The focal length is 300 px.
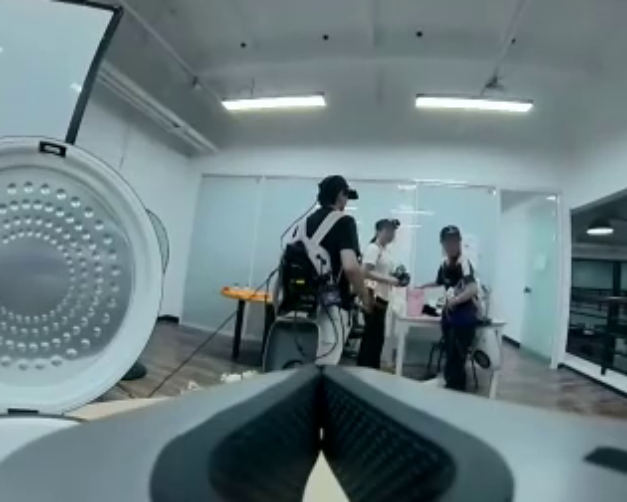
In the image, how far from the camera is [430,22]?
249.0cm

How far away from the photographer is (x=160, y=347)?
120.31 inches

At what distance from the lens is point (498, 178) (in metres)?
3.499

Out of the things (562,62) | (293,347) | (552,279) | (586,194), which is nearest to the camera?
(293,347)

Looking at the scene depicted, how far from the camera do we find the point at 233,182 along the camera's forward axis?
424.5 cm

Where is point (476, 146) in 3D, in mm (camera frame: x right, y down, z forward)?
(2204, -1372, 3575)

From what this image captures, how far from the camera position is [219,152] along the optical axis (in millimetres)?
4340

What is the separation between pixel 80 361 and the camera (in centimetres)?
24.6

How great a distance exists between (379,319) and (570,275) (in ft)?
9.212

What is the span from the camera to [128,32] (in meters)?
2.442

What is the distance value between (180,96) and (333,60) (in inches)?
81.26

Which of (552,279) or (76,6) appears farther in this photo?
(552,279)

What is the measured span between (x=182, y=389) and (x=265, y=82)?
3673 mm

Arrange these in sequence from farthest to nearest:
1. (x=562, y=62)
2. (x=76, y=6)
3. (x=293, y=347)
(x=562, y=62), (x=293, y=347), (x=76, y=6)

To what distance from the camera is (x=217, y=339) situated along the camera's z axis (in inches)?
148.89

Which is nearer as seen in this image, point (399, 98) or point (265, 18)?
point (265, 18)

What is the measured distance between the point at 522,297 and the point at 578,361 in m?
1.195

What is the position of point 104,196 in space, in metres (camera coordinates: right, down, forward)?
(-0.212, -0.052, 0.264)

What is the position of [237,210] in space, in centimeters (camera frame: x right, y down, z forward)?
(-108.6, -57.6, 418.3)

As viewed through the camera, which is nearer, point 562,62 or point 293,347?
point 293,347

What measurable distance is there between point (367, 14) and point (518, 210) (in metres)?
3.290

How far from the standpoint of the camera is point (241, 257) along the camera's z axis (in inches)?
160.84

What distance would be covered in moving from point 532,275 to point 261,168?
14.130ft
